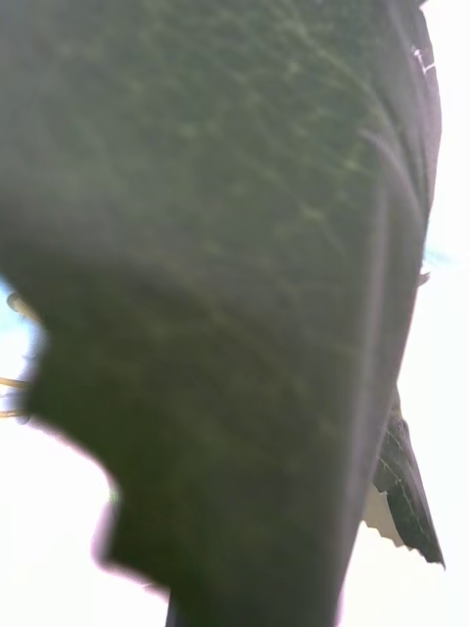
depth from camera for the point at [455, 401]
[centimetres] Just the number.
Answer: 33.5
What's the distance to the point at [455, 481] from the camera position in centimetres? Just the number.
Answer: 33.1
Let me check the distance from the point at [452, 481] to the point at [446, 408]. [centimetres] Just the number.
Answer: 6.3
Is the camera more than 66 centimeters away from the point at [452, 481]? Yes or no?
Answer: no
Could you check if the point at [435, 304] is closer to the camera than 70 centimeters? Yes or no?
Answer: yes
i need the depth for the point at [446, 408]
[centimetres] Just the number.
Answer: 33.6
